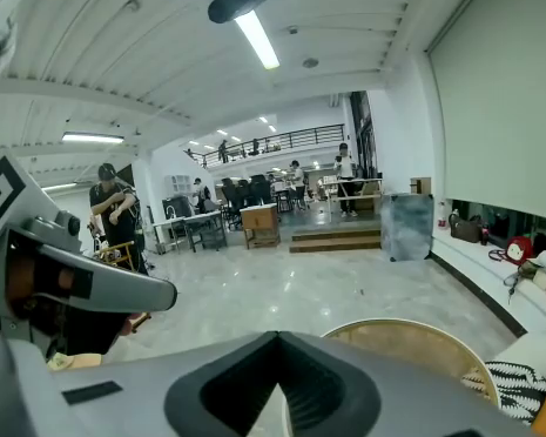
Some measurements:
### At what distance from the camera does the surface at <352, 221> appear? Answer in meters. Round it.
Approximately 3.14 m.

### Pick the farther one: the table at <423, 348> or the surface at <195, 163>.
Probably the surface at <195, 163>.

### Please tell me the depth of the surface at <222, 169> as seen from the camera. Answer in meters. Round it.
Maybe 5.01 m.

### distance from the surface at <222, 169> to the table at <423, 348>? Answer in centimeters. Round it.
Close to 535 cm.

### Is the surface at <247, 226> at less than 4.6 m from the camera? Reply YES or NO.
YES

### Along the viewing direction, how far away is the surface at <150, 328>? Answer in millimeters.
It's about 1254 mm away.

